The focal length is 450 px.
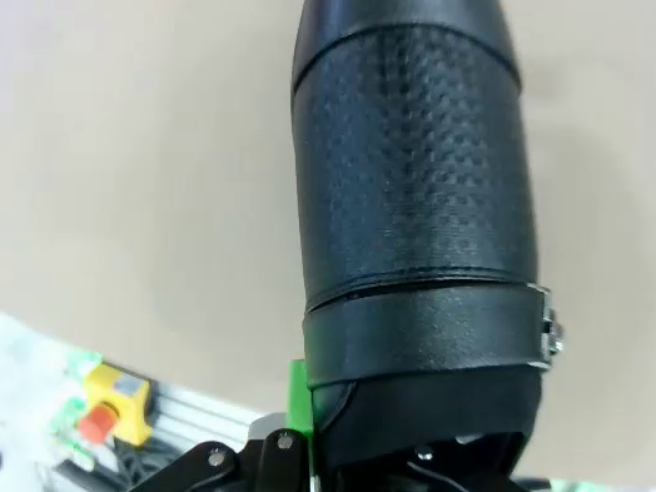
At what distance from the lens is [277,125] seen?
0.236 meters

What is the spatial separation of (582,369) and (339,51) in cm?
24.3

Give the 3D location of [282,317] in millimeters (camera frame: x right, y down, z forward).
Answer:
(-28, 43, 271)

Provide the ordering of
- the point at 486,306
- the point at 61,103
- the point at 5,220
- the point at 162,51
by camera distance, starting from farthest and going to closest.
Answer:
the point at 5,220 > the point at 61,103 > the point at 162,51 > the point at 486,306

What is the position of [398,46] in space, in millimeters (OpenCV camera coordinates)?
(16, -45, 95)

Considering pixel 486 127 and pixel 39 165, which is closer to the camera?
pixel 486 127

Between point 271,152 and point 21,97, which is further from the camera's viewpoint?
point 21,97

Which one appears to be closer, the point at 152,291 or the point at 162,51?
the point at 162,51

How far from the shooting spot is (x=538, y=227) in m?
0.224

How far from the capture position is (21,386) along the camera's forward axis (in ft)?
1.472

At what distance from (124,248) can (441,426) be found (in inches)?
9.96

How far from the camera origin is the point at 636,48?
0.182m

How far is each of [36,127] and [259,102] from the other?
0.171 m

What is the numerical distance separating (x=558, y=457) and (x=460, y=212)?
0.269m

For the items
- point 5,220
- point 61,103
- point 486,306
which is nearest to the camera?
point 486,306

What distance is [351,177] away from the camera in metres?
0.096

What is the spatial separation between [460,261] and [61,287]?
31.7 cm

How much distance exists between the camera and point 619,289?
0.731ft

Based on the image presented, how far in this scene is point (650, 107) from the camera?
0.621ft

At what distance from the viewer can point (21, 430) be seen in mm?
417

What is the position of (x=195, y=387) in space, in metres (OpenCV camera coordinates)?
(-0.095, 0.102, 0.307)

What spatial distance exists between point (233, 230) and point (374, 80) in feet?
0.586

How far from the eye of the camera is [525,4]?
0.621ft
